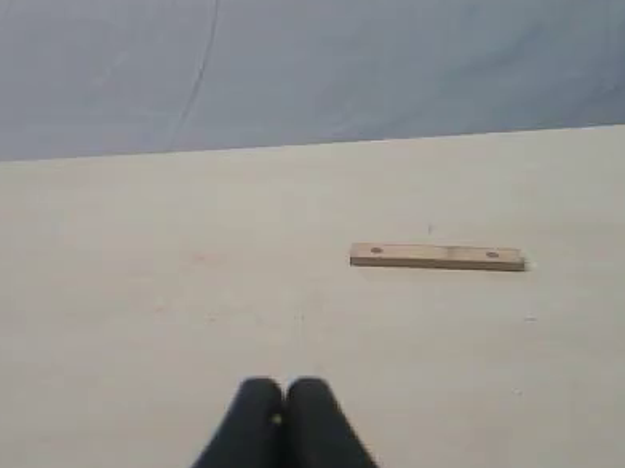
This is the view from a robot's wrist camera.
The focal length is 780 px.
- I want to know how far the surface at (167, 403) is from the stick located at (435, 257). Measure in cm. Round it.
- ~21 centimetres
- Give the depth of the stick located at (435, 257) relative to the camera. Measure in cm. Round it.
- ~53 centimetres
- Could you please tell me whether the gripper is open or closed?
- The gripper looks closed, as its two tips are together.
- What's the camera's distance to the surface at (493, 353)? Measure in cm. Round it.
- ~45 centimetres
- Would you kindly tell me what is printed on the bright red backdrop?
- The backdrop is actually a greyish blue rather than bright red, and no print is visible on it.
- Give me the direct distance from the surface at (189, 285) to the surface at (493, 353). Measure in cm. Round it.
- ~19 centimetres
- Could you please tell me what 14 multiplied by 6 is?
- It is 84.
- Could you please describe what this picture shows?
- A flat wooden strip with two dark round spots lies on a pale, light-coloured surface, with a grey-blue cloth-like backdrop behind it and dark gripper tips at the bottom edge.
